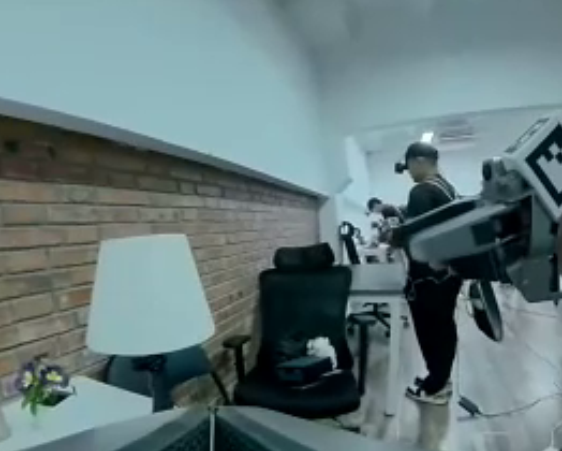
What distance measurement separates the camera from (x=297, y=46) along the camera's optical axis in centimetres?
283.6

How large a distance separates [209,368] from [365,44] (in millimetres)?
3435

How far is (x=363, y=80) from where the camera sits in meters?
3.27

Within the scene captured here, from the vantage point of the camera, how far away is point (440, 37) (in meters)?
2.98

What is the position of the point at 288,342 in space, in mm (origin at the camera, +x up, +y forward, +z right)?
(-576, 1560, 50)

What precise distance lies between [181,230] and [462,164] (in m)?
5.32

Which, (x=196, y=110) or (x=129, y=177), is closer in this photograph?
(x=129, y=177)

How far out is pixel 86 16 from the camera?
2.288 feet

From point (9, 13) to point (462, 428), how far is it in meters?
2.41

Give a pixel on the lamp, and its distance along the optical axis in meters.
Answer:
(146, 297), 0.425 meters

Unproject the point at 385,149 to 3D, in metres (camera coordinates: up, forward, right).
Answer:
(1.080, 4.669, 1.495)

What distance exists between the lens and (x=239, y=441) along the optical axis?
0.09 metres

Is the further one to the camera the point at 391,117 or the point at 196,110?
the point at 391,117

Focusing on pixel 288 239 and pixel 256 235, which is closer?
pixel 256 235

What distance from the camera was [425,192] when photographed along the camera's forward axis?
5.565ft

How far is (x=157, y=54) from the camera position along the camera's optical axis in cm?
98.1

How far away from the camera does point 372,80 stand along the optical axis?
10.627 ft

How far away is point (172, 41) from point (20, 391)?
3.912ft
